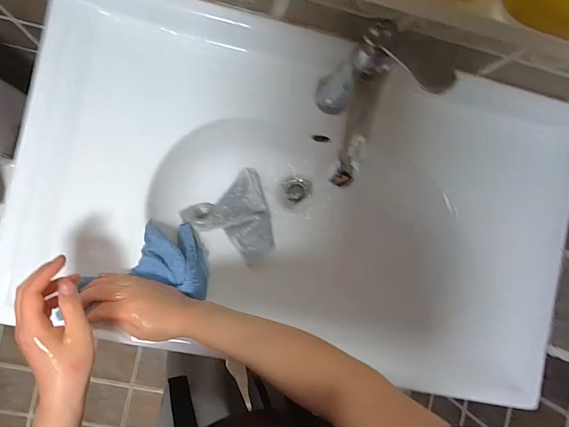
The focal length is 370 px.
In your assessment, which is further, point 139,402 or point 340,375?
point 139,402

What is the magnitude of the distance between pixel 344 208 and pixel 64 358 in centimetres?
55.2

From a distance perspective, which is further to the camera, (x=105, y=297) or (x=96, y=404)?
(x=96, y=404)

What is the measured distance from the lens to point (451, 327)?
659mm

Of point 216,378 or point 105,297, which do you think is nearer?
point 105,297

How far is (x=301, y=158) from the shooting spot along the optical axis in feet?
2.211

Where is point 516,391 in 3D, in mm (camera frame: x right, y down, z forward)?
(360, 278, 610)

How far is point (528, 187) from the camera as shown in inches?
25.76

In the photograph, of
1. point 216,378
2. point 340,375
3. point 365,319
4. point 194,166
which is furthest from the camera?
point 365,319

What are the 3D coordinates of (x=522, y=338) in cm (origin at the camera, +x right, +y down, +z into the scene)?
(37.2, 19.8, 61.5)

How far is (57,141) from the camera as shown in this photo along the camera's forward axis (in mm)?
467

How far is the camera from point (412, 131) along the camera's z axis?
2.078 feet

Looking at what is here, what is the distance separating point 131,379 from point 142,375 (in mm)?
38

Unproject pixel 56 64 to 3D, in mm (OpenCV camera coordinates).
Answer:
(-299, -194, 460)

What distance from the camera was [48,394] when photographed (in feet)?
1.107

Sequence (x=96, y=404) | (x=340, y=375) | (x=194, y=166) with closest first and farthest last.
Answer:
(x=340, y=375) < (x=194, y=166) < (x=96, y=404)

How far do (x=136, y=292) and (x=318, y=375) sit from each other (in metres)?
0.248

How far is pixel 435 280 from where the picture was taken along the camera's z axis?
0.656 metres

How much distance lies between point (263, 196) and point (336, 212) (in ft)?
0.583

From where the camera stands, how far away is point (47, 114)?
1.507 feet

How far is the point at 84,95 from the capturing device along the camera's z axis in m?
0.480

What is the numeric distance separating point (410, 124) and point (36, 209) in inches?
22.83

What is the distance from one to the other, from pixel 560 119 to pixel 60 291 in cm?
77.4
